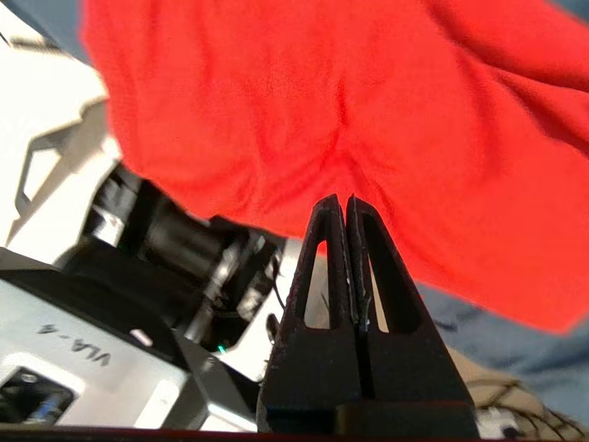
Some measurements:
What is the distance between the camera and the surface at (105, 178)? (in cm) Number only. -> 66.7
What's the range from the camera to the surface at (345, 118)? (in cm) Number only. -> 17.5
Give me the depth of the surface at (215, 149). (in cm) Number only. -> 18.9
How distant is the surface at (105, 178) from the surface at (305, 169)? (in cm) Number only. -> 58.0
